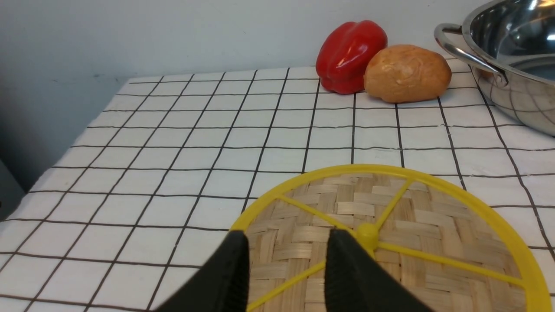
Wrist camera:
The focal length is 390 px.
Prompt: What's the camera's distance to the spot at (431, 164)?
Response: 372 millimetres.

Prompt: For this image, determine the depth of the spot at (243, 184).
Response: 387 millimetres.

Prompt: Of the spot at (61, 47) and the spot at (349, 113), which one is farther from the camera?
Response: The spot at (61, 47).

